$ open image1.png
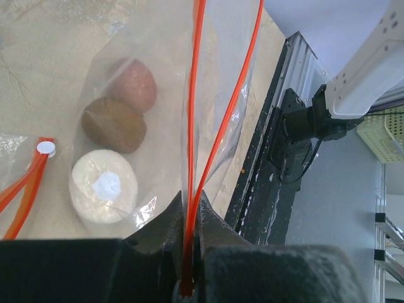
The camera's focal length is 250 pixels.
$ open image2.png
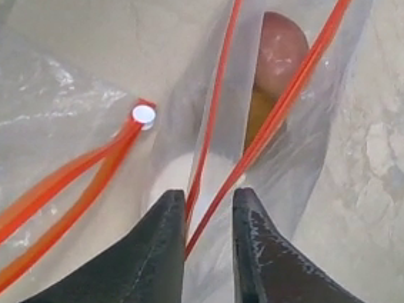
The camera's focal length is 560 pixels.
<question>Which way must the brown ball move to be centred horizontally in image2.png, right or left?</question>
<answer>left</answer>
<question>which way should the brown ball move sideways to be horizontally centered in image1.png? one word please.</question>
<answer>right</answer>
